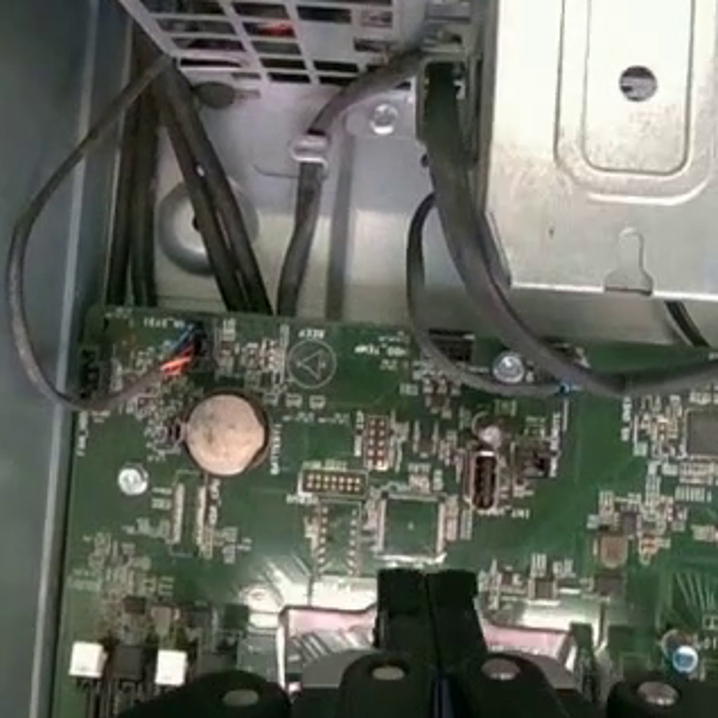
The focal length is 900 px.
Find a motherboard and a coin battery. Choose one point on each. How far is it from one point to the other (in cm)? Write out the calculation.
Motherboard: pixel (669, 477), depth ≈ 22.7 cm
Coin battery: pixel (226, 430), depth ≈ 22.4 cm
Offset in the image plane ≈ 11.3 cm
Depth offset = 22.7 - 22.4 = 0.3 cm
Distance = sqrt(offset in the image plane^2 + depth offset^2) = sqrt(11.3^2 + 0.3^2) = 11.3 cm
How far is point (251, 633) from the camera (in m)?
0.23
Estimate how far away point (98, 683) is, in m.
0.22
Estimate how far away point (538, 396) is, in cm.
22.9
